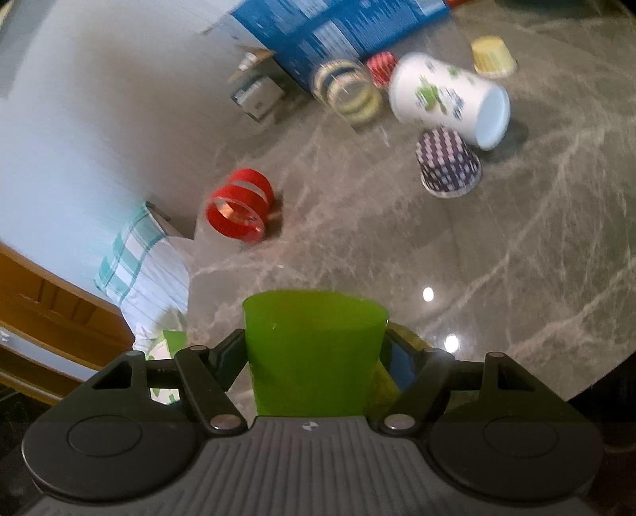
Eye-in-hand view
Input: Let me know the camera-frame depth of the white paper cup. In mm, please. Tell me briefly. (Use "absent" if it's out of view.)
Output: The white paper cup sits 173 millimeters from the camera.
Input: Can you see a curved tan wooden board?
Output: No
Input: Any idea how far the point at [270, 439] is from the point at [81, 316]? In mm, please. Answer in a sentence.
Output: The point at [81, 316] lies at a distance from the point at [270, 439] of about 1999 millimeters.
